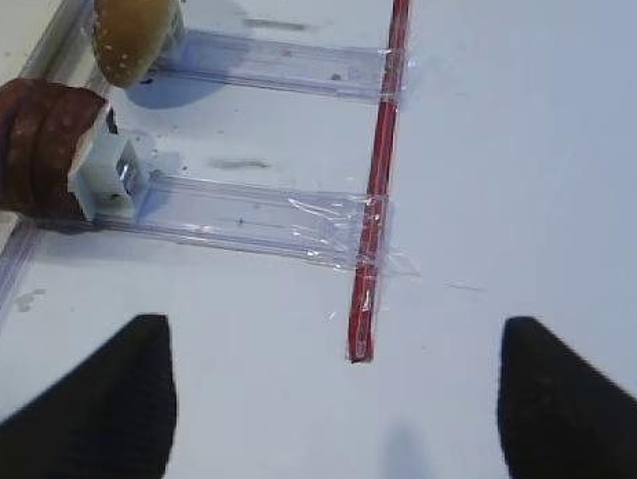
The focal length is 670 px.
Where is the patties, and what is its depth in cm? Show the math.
Location: (31, 145)
Opposite edges: (23, 214), (47, 81)
Apparent span = sqrt((47 - 23)^2 + (214 - 81)^2) = 135 px
Physical span: about 6.1 cm
Distance = focal length * physical span / apparent span = 670 * 6.1 / 135 = 30.3 cm
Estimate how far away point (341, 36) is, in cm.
41.9
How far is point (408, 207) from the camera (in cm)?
34.4
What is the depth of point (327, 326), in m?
0.30
